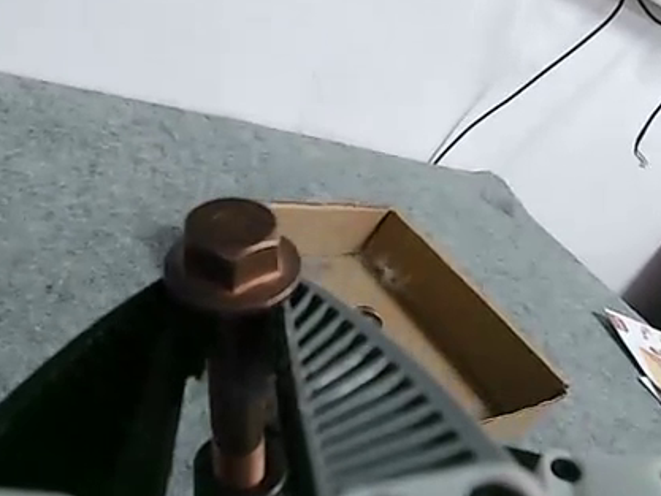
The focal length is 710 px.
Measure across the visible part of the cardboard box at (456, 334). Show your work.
Real size ≈ 17.2 cm
Edges: (302, 203), (543, 407)
Apparent size = sqrt((543 - 302)^2 + (407 - 203)^2) = 316 px
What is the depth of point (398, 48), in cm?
66.5
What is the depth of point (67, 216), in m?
0.354
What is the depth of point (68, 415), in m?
0.094
